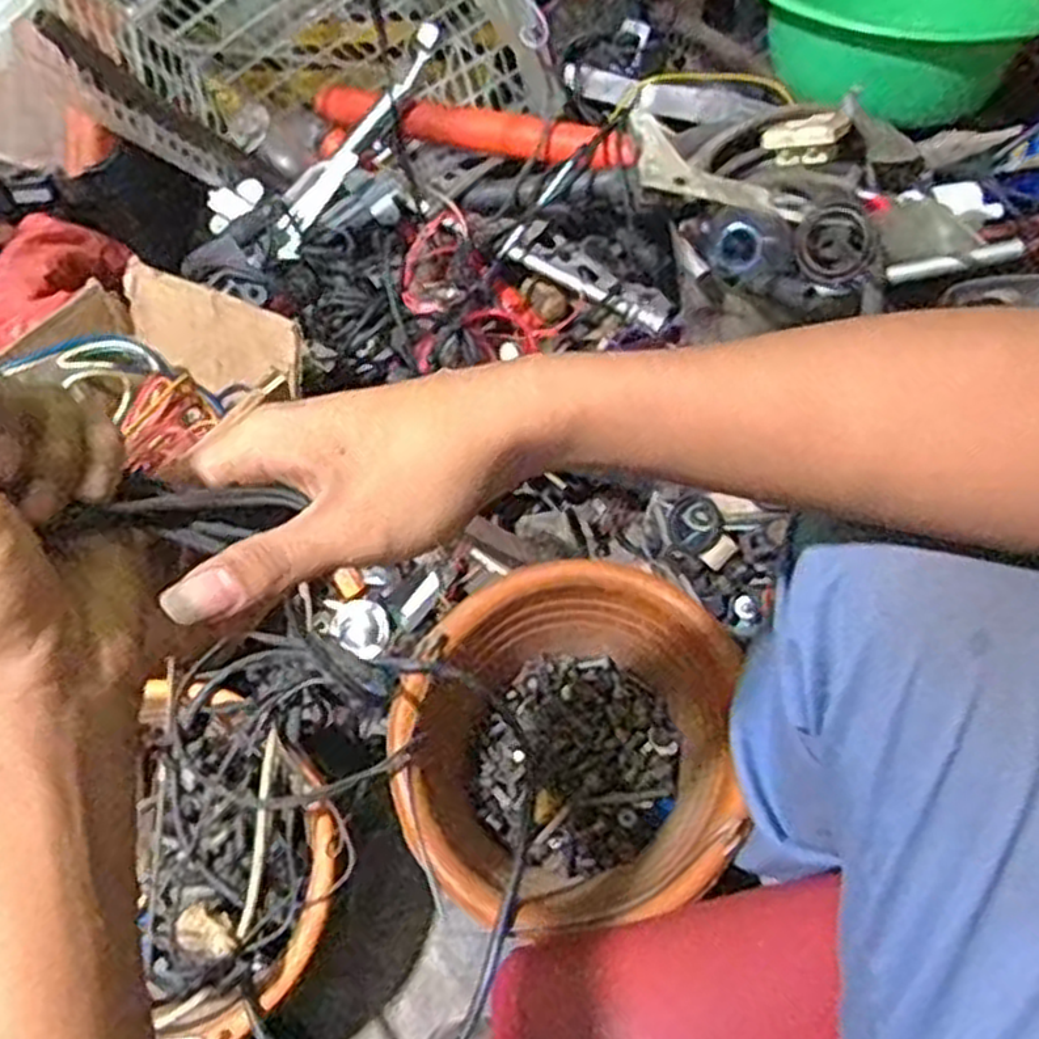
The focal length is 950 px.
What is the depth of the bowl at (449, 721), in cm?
72.0
